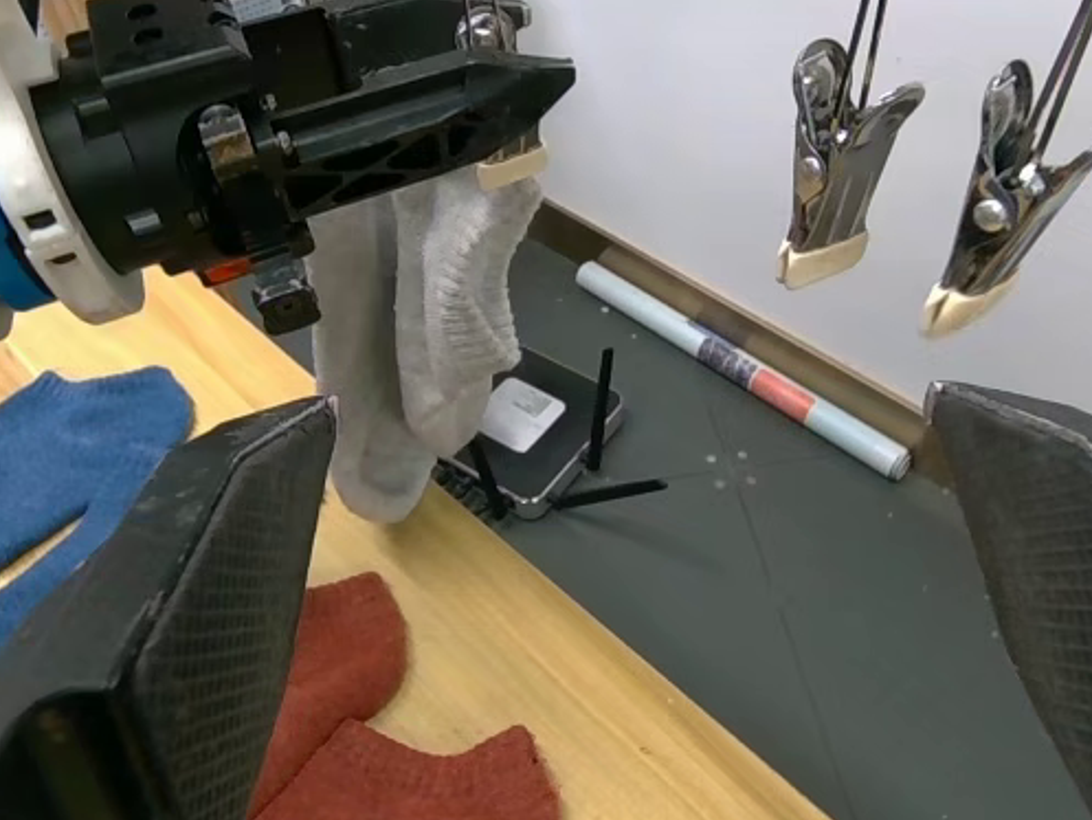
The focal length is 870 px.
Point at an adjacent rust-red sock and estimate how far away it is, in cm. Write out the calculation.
Position in the image: (370, 796)
Edges: (286, 789), (554, 789)
Apparent size = 554 - 286 = 268 px
Physical size ≈ 9.2 cm
Depth = focal length × physical size / apparent size = 870 × 9.2 / 268 = 29.9 cm
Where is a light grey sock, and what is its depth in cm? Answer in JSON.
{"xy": [462, 229], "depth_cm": 24.6}
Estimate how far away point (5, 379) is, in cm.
46.2
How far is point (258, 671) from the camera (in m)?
0.076
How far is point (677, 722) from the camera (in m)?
0.323
